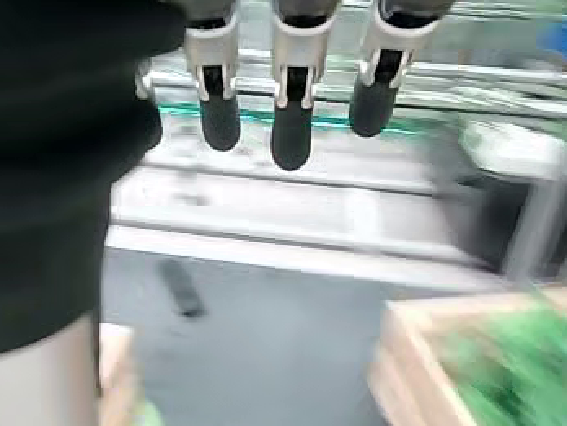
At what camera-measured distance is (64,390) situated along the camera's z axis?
6.6 cm

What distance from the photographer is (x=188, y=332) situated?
668 mm

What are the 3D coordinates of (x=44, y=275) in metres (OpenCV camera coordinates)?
(-0.029, 0.008, 0.060)

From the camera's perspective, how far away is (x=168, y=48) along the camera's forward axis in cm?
6.4

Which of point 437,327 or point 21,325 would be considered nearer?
point 21,325

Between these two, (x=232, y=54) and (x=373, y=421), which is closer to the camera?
(x=232, y=54)

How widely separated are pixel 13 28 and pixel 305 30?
0.107 m

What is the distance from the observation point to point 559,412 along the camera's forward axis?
0.463 metres

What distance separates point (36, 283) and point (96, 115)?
0.022 meters

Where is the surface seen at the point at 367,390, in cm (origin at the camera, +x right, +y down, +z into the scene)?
(10.0, 21.4, 61.7)

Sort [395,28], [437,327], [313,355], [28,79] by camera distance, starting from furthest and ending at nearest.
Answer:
1. [313,355]
2. [437,327]
3. [395,28]
4. [28,79]

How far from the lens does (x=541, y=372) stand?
497mm

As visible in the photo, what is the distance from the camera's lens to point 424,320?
53.7 centimetres

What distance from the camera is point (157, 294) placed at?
2.372 ft

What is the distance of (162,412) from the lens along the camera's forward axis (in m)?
0.556

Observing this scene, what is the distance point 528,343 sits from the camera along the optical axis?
0.524 meters

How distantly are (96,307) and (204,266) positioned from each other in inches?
28.53

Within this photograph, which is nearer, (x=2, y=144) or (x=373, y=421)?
(x=2, y=144)

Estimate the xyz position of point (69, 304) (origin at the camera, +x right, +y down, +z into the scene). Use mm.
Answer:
(-28, 12, 64)

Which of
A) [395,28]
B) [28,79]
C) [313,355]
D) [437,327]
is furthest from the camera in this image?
[313,355]

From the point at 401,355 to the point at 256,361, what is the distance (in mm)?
188

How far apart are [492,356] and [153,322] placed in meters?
0.410
